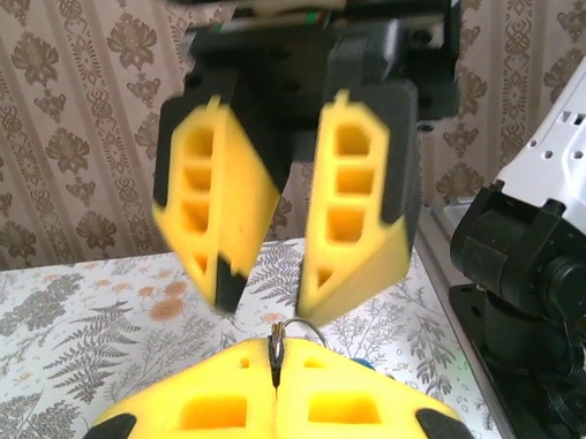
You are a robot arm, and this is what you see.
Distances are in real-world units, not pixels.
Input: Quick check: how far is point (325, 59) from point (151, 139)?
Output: 21.3in.
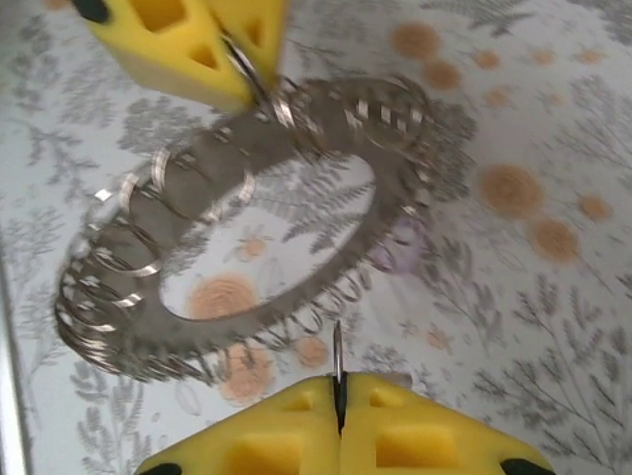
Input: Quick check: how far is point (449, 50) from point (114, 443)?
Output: 13.5in.
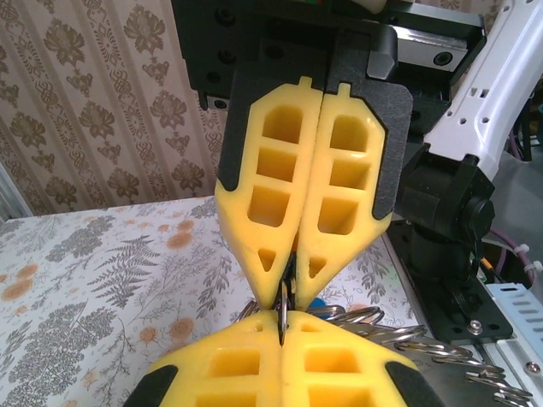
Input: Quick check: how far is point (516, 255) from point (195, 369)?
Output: 17.9in.
